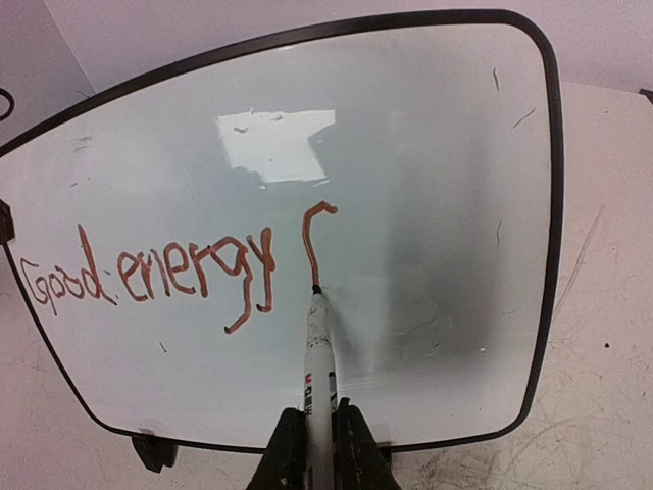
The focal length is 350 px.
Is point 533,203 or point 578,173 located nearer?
point 533,203

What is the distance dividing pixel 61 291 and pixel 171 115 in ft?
0.417

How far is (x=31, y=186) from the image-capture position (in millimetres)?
143

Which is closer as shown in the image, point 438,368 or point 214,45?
point 438,368

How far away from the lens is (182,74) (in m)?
0.117

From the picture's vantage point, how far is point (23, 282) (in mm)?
169

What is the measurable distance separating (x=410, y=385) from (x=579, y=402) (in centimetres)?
14.0

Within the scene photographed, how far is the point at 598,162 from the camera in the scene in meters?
0.292

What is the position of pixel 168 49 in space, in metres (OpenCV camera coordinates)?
(-0.298, -0.390, 0.577)

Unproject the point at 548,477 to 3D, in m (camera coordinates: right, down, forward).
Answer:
(0.144, 0.145, 0.156)

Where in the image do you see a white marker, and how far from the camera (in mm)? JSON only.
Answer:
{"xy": [320, 357], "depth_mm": 111}

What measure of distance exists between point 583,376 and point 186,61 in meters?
0.293

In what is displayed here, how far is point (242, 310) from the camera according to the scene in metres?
0.152

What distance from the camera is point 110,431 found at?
212mm

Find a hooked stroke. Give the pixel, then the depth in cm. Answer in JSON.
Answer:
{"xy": [308, 237], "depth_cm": 13.5}

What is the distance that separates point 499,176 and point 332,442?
0.105 m

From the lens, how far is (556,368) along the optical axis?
0.197m

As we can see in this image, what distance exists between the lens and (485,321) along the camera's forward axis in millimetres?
138

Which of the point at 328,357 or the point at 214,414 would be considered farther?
the point at 214,414
